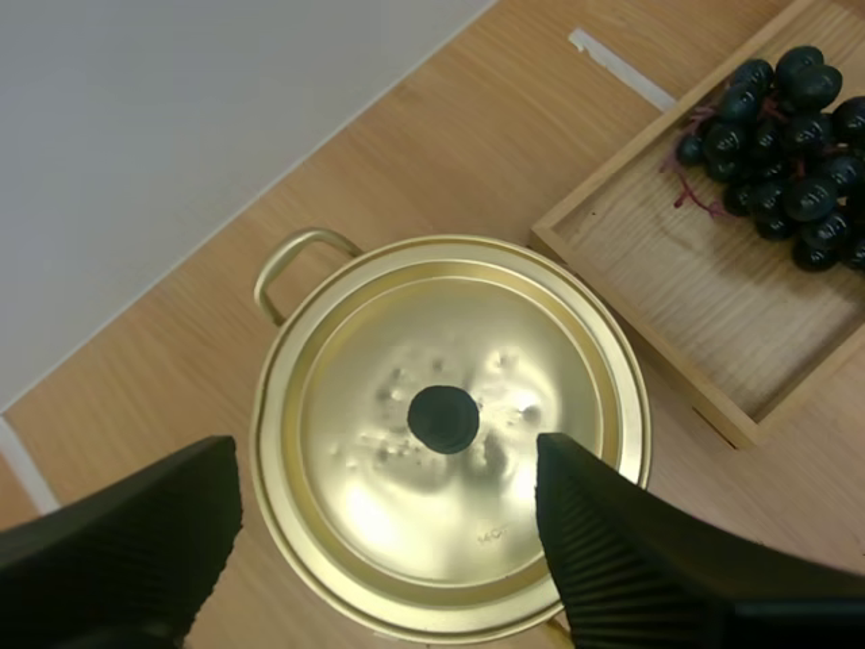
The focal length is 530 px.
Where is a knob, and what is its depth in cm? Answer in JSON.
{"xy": [443, 418], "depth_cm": 20.0}
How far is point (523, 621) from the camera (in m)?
0.202
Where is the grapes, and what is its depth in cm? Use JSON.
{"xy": [783, 122], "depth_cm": 26.2}
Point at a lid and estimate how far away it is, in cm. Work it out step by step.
Position in the image: (539, 352)
Edges: (329, 603), (555, 265)
Size in pixels = √((555 - 329)² + (603 - 265)²) = 407 px
Actual size ≈ 17.1 cm
Distance from the camera = focal length × actual size / size in pixels = 530 × 17.1 / 407 = 22.3 cm
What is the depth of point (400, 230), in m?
0.332
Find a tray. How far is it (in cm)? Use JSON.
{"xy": [675, 285], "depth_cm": 29.4}
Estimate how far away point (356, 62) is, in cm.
32.2
